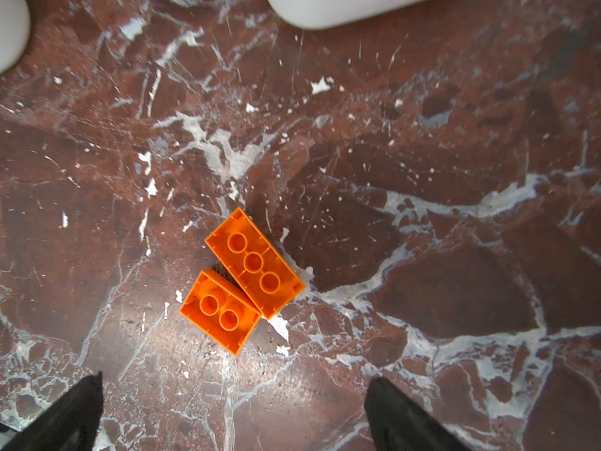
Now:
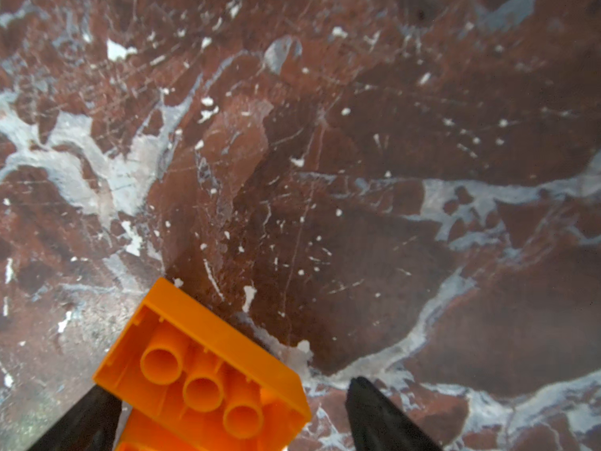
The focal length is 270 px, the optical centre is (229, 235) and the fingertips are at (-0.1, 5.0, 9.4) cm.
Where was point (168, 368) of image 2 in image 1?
[240, 245]
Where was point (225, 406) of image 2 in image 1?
[262, 272]
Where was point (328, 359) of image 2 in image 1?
[322, 282]
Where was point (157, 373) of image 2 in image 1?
[234, 246]
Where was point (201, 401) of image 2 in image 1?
[251, 267]
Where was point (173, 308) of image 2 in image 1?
[249, 218]
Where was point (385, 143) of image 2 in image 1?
[368, 168]
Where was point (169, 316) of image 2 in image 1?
[247, 217]
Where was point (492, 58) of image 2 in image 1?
[426, 139]
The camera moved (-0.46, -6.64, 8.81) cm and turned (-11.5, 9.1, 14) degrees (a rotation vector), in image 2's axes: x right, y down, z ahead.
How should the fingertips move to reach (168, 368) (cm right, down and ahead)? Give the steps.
Same point in image 1: (240, 245)
Lens distortion: small
With the camera's turn undone = (240, 245) rotated by (11.5, -9.1, -14) degrees = (193, 193)
Parallax in y = 193 - 368 = -175 px
Pixels from centre = 193 - 235 = -42 px
Depth = (focal length × move down - pixels from centre × move ahead) / parallax = (270 × (-6.64) - (-42) × 8.81) / (-175) = (-1792.8 - (-370.02)) / (-175) = -1422.78 / (-175) = 8.1 cm
Right of the camera ≈ -1.8 cm
Down from the camera ≈ 3.7 cm
From the fingertips = (right, down, depth) - fingertips = (-1.8, 3.7, 8.1) - (-0.1, 5.0, 9.4) = (-1.7, -1.3, -1.3) cm
Would the fingertips close on that exact spot? maybe
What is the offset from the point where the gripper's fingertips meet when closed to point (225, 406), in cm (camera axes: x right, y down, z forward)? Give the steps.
Same point in image 1: (262, 272)
Lens distortion: small
With the camera's turn undone = (262, 272) rotated by (11.5, -9.1, -14) degrees = (220, 214)
Parallax in y = 214 - 406 = -192 px
Pixels from centre = 214 - 235 = -21 px
Depth = (focal length × move down - pixels from centre × move ahead) / parallax = (270 × (-6.64) - (-21) × 8.81) / (-192) = (-1792.8 - (-185.01)) / (-192) = -1607.79 / (-192) = 8.4 cm
Right of the camera ≈ -0.1 cm
Down from the camera ≈ 5.0 cm
From the fingertips = (right, down, depth) - fingertips = (-0.1, 5.0, 8.4) - (-0.1, 5.0, 9.4) = (0.0, 0.0, -1.0) cm
Would the fingertips close on that exact spot? yes
